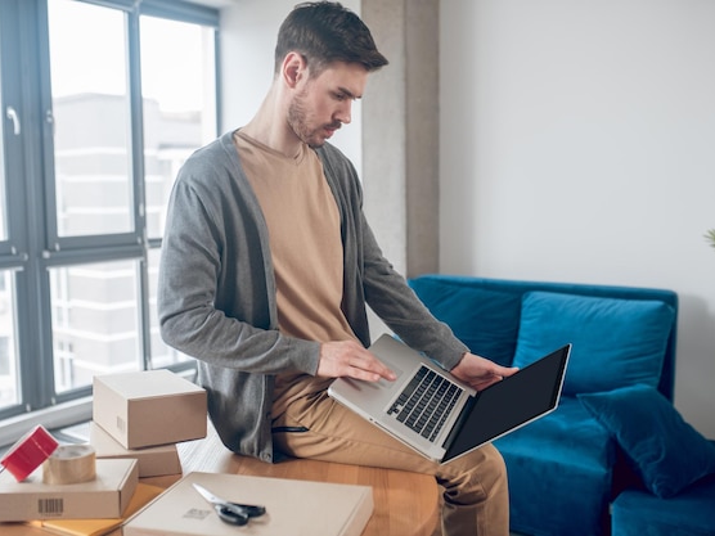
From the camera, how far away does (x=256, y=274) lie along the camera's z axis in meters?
1.59

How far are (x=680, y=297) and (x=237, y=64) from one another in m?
2.81

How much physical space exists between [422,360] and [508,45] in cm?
251

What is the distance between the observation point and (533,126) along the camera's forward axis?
373cm

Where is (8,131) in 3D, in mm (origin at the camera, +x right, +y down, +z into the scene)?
(-1628, -636, 3547)

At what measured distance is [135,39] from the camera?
4160mm

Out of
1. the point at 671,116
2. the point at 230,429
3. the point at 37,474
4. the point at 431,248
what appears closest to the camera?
the point at 37,474

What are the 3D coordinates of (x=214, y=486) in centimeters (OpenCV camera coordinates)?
(-24, 37, 130)

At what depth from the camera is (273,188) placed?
1.66 m

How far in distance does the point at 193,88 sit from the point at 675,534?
361 cm

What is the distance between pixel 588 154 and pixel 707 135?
1.68 ft

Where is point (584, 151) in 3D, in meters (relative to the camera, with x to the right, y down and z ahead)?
(1.05, -0.54, 3.60)

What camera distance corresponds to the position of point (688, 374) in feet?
11.0

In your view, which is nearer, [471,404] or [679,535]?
[471,404]

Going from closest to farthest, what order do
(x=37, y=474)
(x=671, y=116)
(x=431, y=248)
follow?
(x=37, y=474) → (x=671, y=116) → (x=431, y=248)

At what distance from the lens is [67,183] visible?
12.7 ft

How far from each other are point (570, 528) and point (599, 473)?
230 mm

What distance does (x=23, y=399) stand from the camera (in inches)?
146

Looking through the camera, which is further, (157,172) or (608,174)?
(157,172)

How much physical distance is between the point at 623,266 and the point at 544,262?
38cm

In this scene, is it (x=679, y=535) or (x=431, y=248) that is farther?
(x=431, y=248)

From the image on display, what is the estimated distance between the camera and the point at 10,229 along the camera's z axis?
360cm

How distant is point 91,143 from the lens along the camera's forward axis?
3.98 meters
